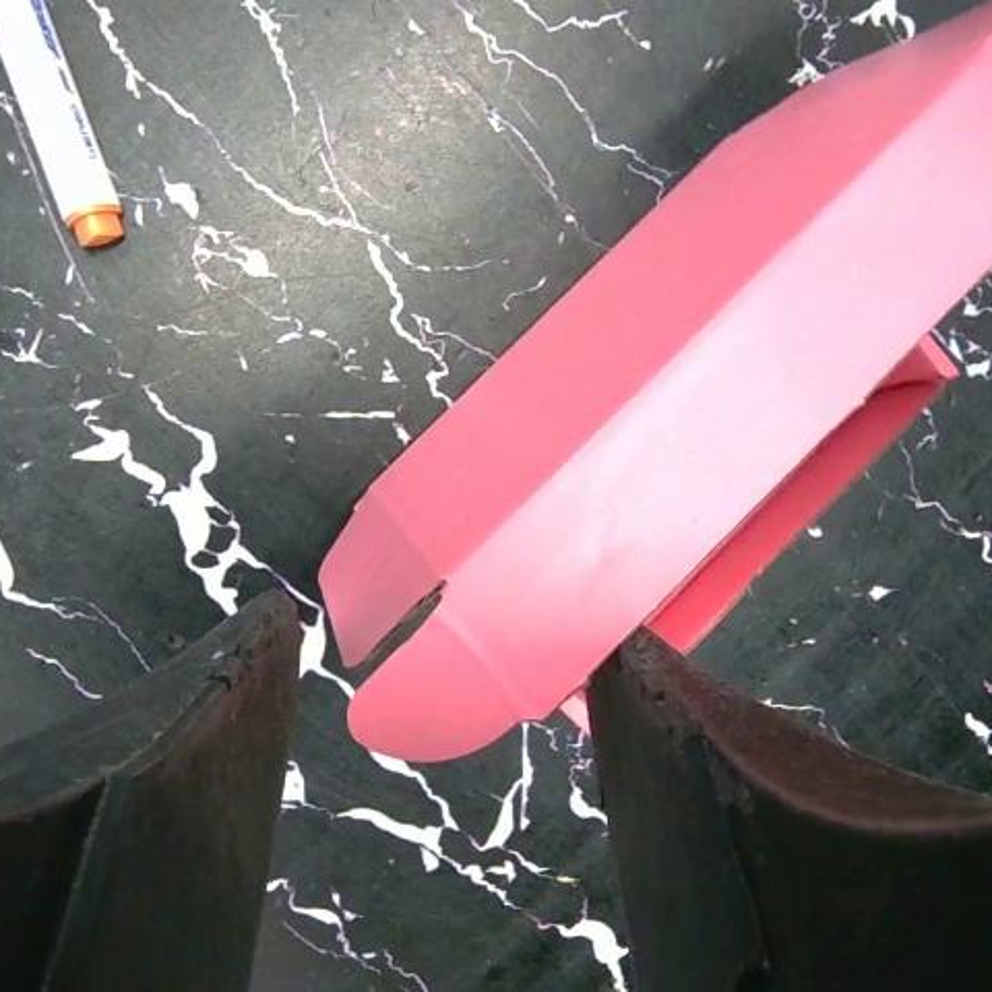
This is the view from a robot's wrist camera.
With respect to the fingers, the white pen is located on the left.
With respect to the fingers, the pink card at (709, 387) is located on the right.
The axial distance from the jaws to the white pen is 10 cm.
